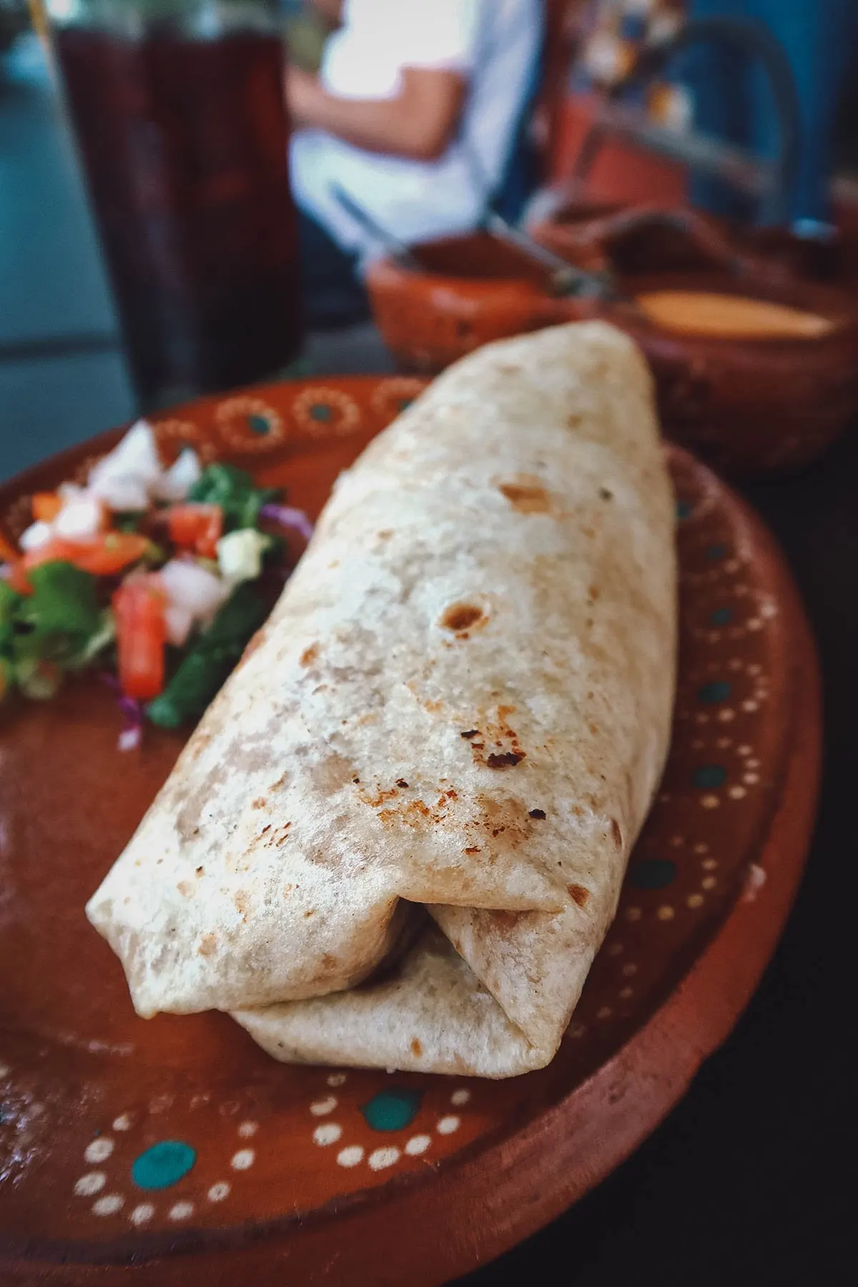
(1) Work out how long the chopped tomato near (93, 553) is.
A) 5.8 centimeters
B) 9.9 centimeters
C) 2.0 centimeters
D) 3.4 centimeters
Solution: D) 3.4 centimeters
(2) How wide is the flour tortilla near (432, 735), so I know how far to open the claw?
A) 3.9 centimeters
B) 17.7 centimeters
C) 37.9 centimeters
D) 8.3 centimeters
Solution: D) 8.3 centimeters
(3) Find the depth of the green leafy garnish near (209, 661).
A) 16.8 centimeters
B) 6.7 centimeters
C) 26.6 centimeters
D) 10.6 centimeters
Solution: C) 26.6 centimeters
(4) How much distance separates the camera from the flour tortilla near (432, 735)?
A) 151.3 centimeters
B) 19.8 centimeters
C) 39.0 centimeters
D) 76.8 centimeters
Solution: B) 19.8 centimeters
